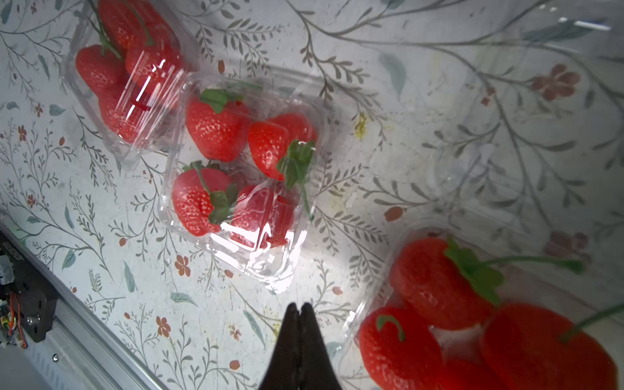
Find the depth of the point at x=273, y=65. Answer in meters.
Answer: 0.15
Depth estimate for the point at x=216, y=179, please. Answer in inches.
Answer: 5
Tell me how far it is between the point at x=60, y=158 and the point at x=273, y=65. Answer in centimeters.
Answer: 27
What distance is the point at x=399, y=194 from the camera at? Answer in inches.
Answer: 5
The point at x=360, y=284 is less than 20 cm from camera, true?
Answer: Yes
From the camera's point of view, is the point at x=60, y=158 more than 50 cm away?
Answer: No
